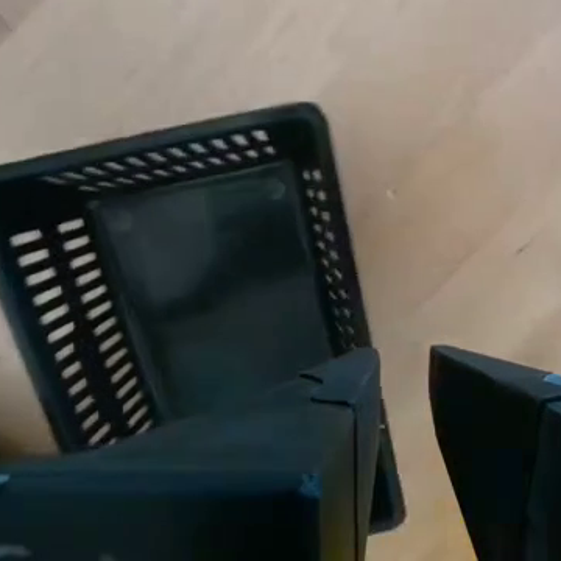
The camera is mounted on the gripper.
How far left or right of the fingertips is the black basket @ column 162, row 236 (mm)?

Something like 85 millimeters left.

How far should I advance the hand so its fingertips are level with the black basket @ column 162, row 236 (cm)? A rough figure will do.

Estimated 10 centimeters.

